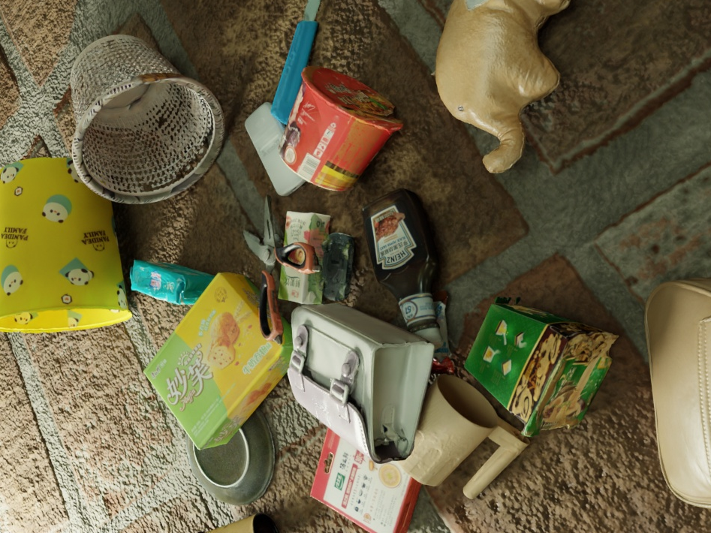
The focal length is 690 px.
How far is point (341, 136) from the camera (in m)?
0.807
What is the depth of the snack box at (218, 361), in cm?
100.1
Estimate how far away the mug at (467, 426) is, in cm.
79.8
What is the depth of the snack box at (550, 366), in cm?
72.8
